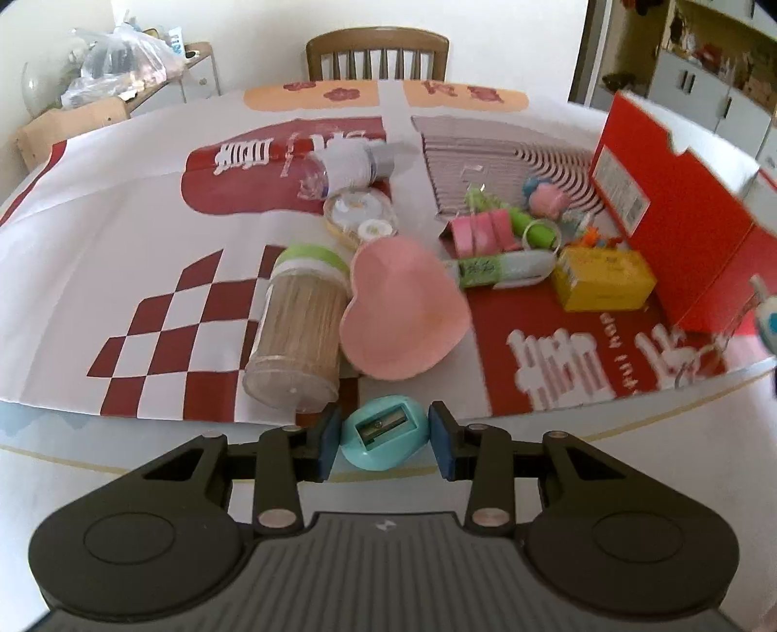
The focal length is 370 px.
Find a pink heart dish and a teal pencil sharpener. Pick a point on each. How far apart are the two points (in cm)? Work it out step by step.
Pink heart dish: at (406, 317), depth: about 18.6 cm
Teal pencil sharpener: at (387, 430), depth: about 13.9 cm
Difference in the image plane: about 4.7 cm
Depth difference = 18.6 - 13.9 = 4.7 cm
Distance = sqrt(difference in the image plane^2 + depth difference^2) = sqrt(4.7^2 + 4.7^2) = 6.6 cm
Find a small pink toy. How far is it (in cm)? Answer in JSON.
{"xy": [548, 201], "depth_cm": 26.1}
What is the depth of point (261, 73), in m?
0.953
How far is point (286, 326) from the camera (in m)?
0.166
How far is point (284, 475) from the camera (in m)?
0.077
